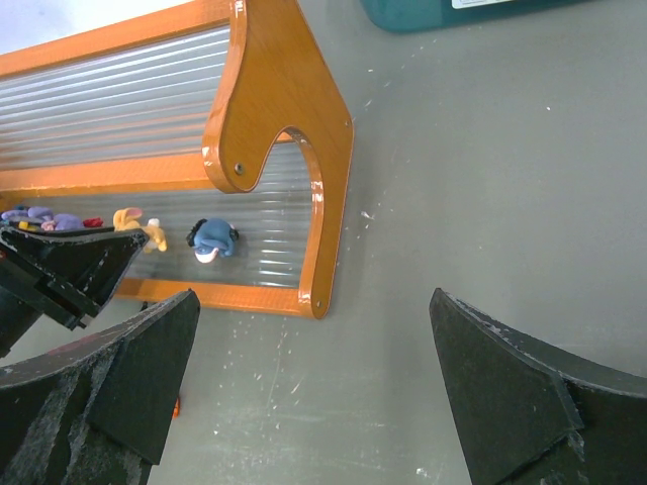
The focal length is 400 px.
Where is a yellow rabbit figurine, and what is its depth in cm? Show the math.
Pixel: (124, 221)
Endpoints: (117, 211), (165, 246)
Size in the image = √((165 − 117)² + (246 − 211)²) = 59 px
Actual size ≈ 5.5 cm
Distance from the camera = focal length × actual size / size in the image = 400 × 5.5 / 59 = 37.3 cm
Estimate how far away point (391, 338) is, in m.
0.30
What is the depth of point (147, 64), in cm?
28.6
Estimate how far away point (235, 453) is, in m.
0.31
